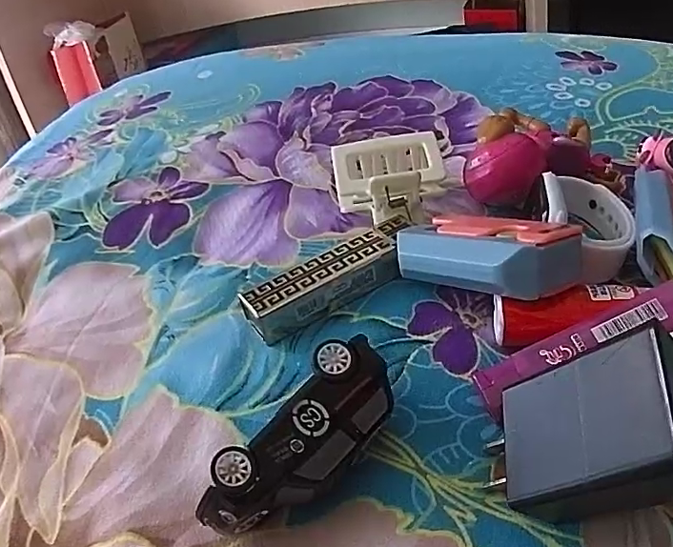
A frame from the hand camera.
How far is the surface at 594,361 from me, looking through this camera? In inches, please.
5.5 in, roughly.
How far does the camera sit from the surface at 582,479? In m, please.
About 0.126 m.
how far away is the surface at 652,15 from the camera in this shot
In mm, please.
Roughly 1103 mm from the viewpoint.
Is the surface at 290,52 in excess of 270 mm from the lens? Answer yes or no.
Yes
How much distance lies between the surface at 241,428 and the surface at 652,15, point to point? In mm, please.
About 1336 mm apart.
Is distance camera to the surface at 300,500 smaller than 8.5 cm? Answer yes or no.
No
